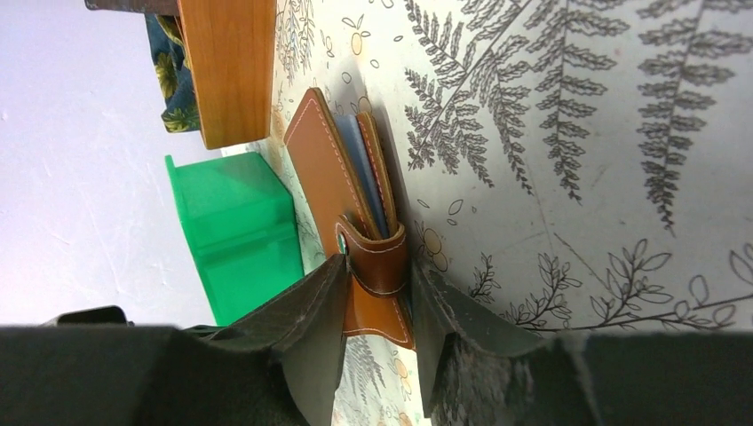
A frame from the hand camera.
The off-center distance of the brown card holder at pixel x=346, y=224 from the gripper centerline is 1.2 centimetres left.
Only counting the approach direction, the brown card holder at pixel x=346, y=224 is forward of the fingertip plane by 1.2 centimetres.
